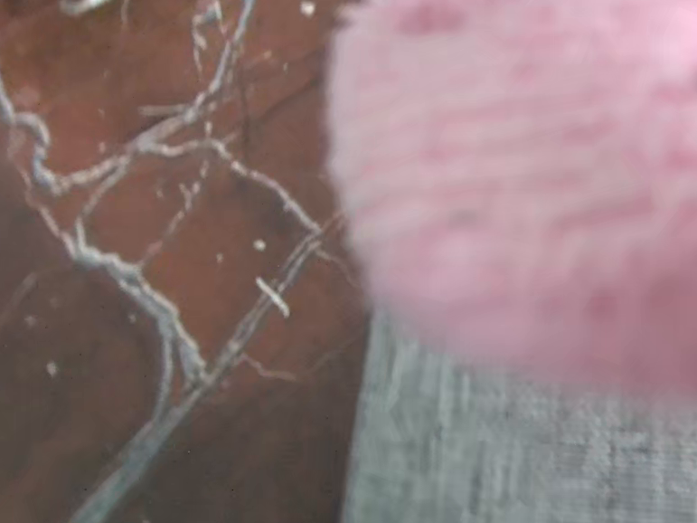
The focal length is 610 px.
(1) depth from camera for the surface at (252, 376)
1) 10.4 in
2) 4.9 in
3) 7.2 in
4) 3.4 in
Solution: 2)
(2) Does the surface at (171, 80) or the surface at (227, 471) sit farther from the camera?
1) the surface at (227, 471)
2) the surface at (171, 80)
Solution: 2)
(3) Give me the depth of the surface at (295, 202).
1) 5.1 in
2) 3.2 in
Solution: 1)
